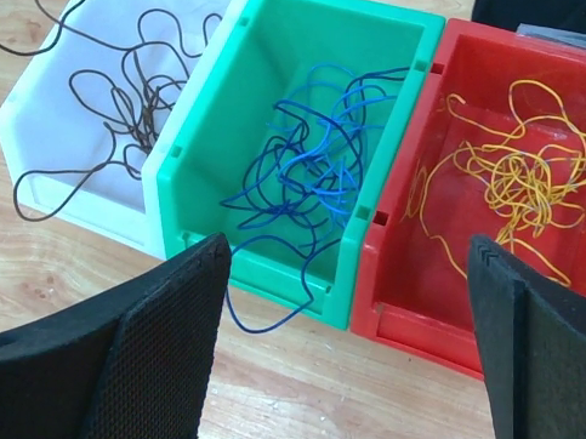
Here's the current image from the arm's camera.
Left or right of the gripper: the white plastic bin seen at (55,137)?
left
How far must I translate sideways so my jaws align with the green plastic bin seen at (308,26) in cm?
3.4 cm left
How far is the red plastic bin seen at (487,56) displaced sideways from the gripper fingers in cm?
7.2 cm right
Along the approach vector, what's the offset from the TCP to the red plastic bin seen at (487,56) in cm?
16.5 cm
